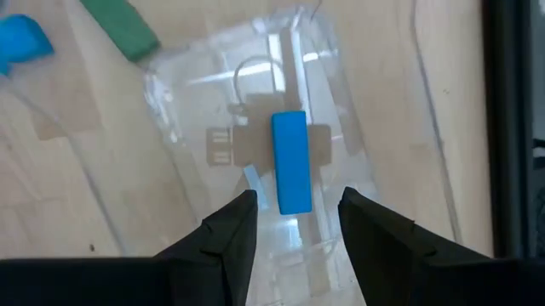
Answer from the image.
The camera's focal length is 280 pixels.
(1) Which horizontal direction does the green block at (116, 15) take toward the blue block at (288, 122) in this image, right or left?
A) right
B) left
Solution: A) right
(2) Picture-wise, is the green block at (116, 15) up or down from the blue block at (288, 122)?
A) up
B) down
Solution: A) up
